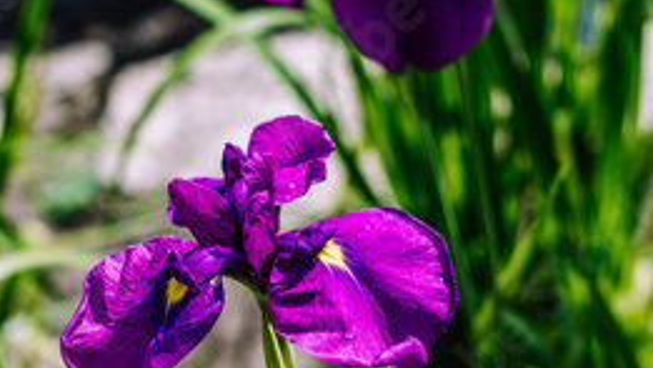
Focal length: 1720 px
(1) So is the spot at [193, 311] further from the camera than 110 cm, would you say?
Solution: no
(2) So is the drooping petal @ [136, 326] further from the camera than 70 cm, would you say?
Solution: no
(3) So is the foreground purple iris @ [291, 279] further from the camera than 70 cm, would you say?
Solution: no
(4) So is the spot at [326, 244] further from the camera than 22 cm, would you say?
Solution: yes
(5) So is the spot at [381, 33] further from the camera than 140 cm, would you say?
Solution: no
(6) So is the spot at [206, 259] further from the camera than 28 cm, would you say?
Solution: yes
